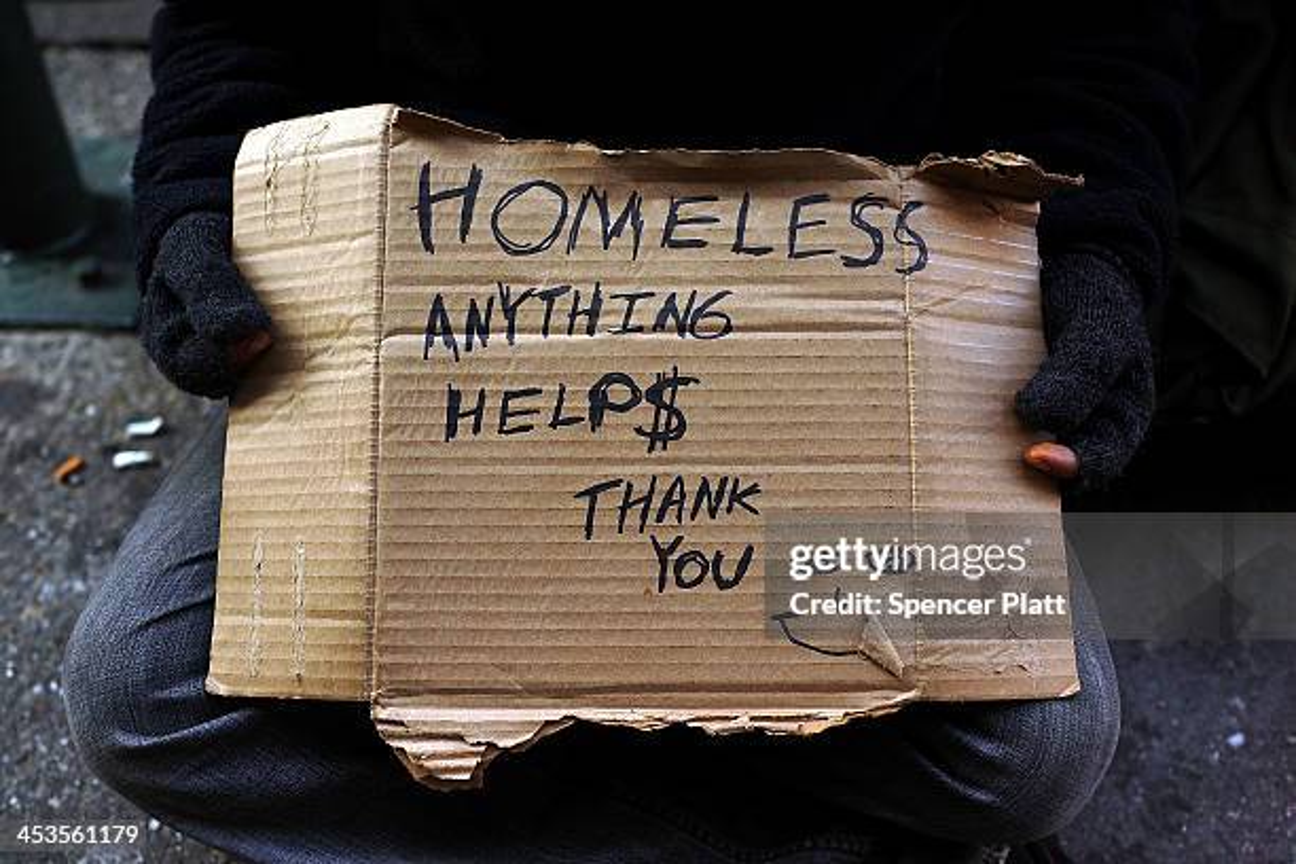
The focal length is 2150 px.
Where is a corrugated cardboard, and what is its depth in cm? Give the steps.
Pixel: (507, 500)
Edges: (227, 475), (1034, 367)
Span in pixels = √((1034 − 227)² + (475 − 367)²) = 814 px
Physical span ≈ 43.5 cm
Depth = focal length × physical span ÷ span in pixels = 2150 × 43.5 ÷ 814 = 114.9 cm
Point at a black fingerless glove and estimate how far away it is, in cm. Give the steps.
Pixel: (1091, 365)
Edges: (1087, 255), (1098, 486)
Span in pixels = √((1098 − 1087)² + (486 − 255)²) = 231 px
Physical span ≈ 12.6 cm
Depth = focal length × physical span ÷ span in pixels = 2150 × 12.6 ÷ 231 = 117.3 cm
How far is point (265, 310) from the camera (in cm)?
117.1
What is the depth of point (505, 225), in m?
1.16
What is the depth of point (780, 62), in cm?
131.0
